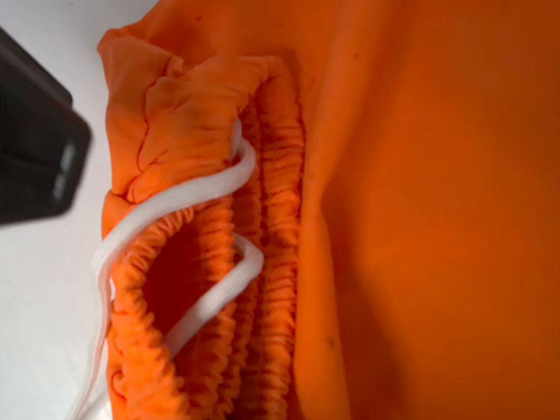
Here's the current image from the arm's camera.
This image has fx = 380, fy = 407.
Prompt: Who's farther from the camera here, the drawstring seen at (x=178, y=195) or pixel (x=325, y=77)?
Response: pixel (x=325, y=77)

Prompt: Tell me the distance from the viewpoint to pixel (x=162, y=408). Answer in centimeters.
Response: 8.0

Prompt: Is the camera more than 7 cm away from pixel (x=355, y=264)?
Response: Yes

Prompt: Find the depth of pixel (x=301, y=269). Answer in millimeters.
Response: 122

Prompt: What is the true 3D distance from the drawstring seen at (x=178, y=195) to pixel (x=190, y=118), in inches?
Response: 0.9

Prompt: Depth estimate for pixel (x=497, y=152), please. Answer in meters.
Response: 0.135

